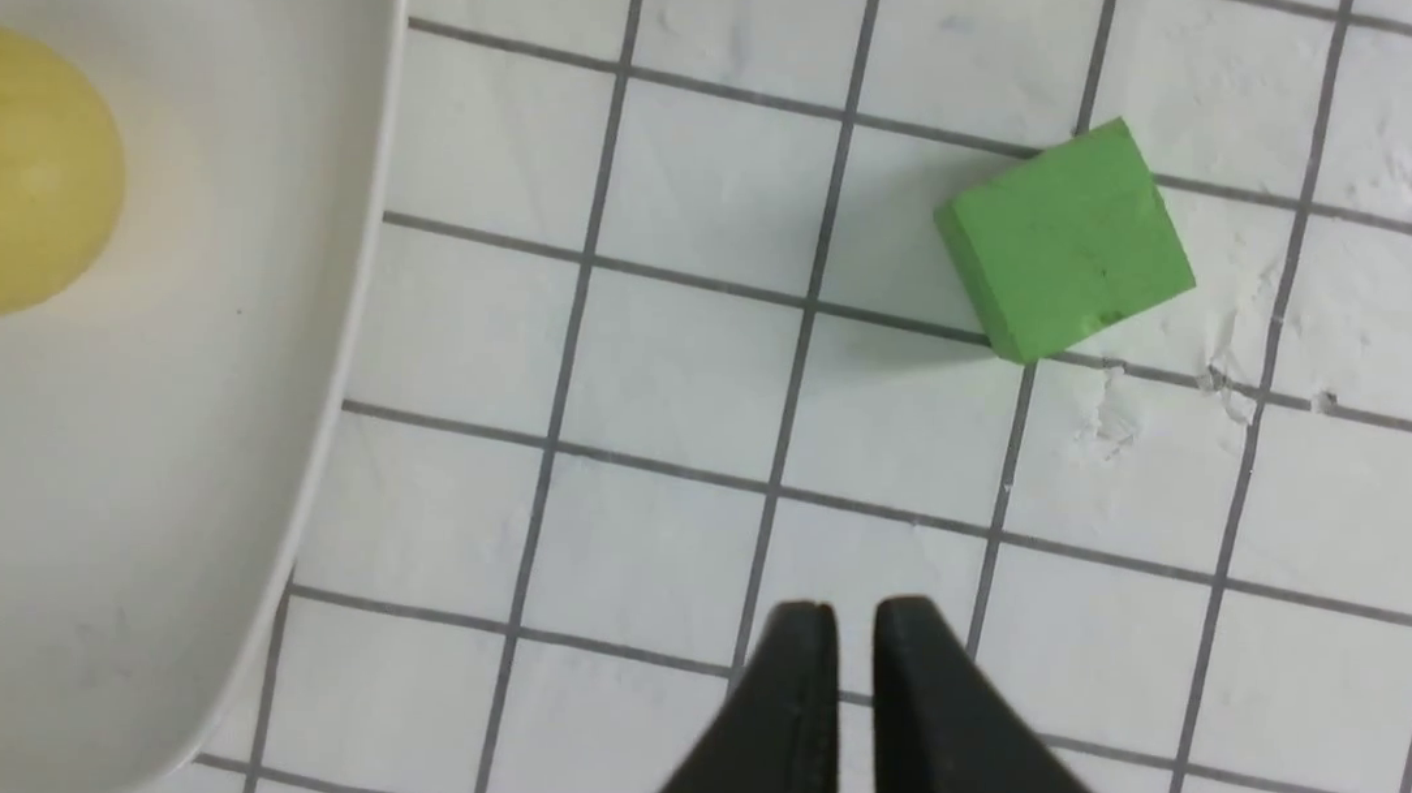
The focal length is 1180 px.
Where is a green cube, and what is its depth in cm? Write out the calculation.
Location: (1063, 244)
Edge pixels: (1026, 162), (1103, 327)
Span in the image = √((1103 - 1026)² + (327 - 162)²) = 182 px
True span ≈ 3.3 cm
Distance = focal length × true span / span in the image = 1180 × 3.3 / 182 = 21.4 cm
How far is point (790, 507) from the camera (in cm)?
25.1
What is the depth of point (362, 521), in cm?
25.1
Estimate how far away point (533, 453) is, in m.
0.251
